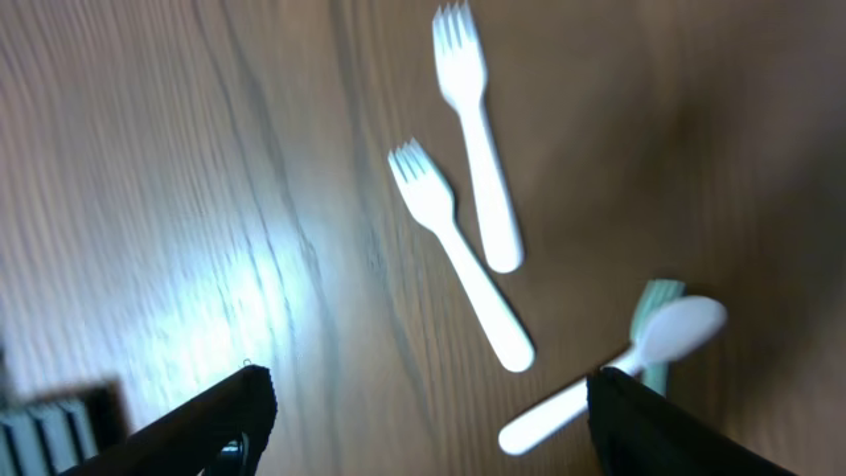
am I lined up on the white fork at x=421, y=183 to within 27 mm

yes

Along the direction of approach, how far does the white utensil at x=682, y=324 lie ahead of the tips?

147 mm

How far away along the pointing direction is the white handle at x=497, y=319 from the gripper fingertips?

155 mm

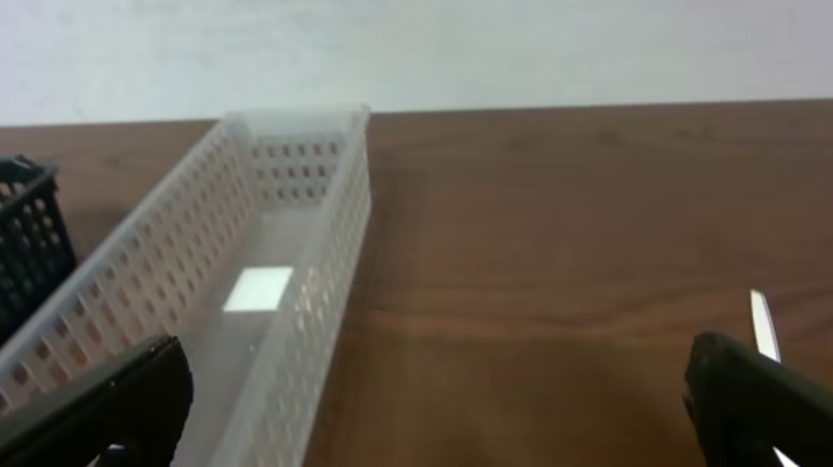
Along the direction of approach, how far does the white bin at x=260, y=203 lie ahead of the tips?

327 mm

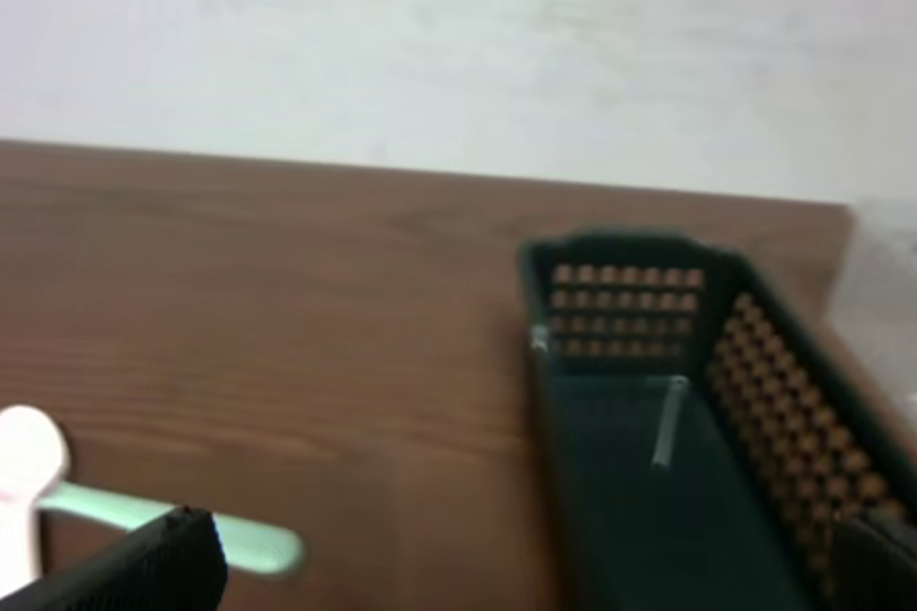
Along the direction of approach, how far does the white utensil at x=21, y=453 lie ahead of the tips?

158 mm

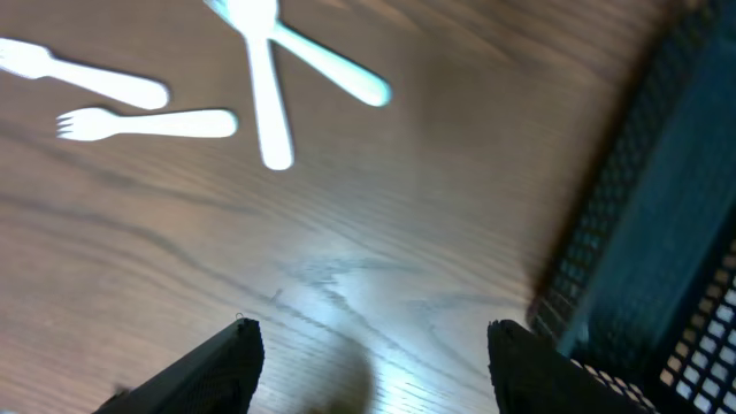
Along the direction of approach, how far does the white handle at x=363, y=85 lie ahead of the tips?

243 mm

